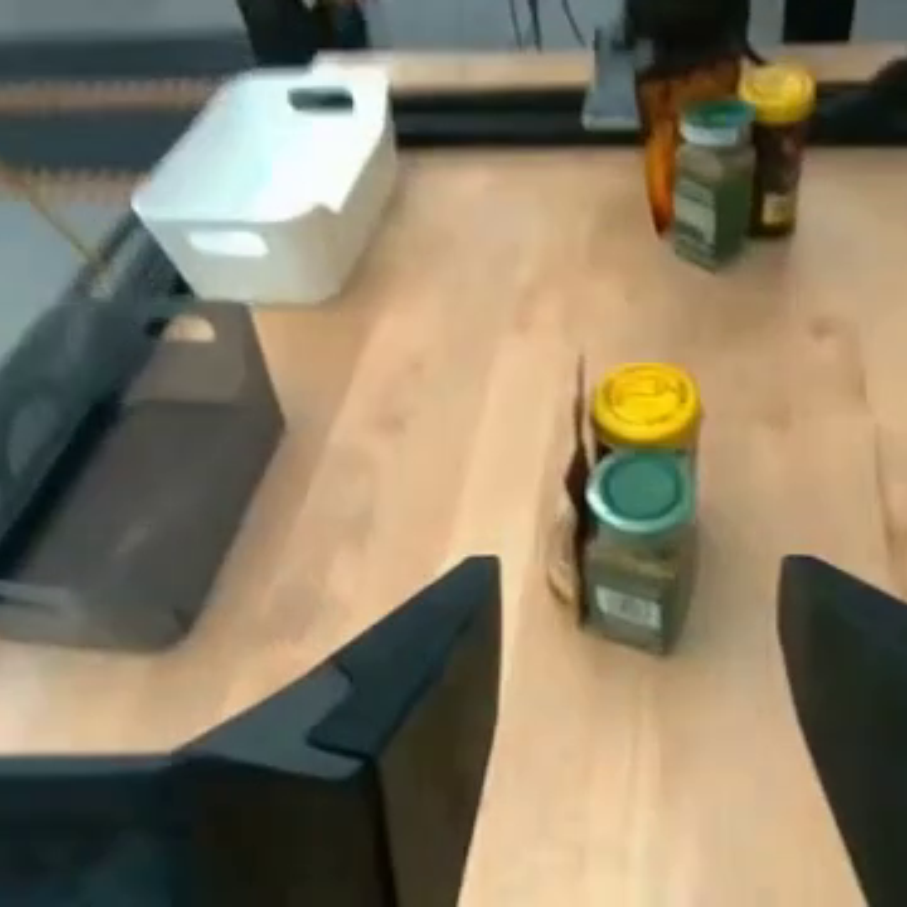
1. Is the claim 'the green-lidded jar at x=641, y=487 is not on the right side of the photo' correct?
no
2. After spinning the image half a turn, is the green-lidded jar on the left-hand side?
yes
